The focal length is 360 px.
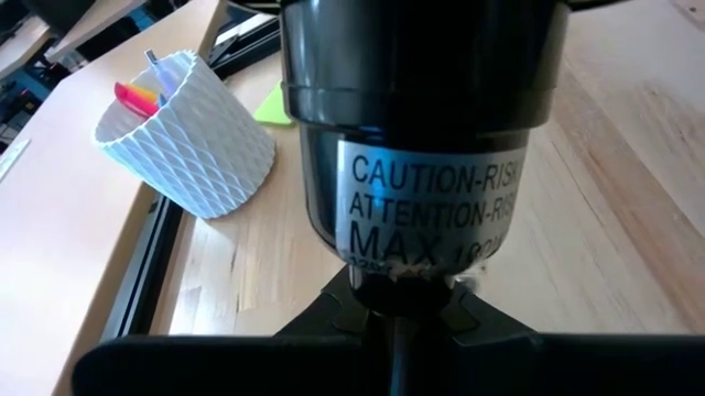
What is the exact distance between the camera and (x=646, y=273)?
18.7 cm

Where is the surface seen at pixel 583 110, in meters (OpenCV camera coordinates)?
(0.167, -0.066, 0.258)

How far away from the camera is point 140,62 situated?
923 millimetres

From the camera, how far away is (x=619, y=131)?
0.237m

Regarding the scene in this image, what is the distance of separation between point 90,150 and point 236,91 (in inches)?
16.55

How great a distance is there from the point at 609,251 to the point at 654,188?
1.93 inches

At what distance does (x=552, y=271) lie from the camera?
207 mm

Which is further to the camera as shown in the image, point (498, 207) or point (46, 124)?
point (46, 124)

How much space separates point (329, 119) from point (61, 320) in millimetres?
528

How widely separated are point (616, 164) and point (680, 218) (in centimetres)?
4.7

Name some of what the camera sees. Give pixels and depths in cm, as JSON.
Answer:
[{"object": "socket", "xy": [402, 288], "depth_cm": 6.9}]

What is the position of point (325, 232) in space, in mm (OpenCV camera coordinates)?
(-6, 6, 72)

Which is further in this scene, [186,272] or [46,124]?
[46,124]

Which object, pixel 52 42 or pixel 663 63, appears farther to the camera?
pixel 52 42

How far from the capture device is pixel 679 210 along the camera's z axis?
0.645 feet

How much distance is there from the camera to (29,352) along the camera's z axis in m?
0.414

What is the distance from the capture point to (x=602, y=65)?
0.273 m

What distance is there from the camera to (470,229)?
6.4 centimetres
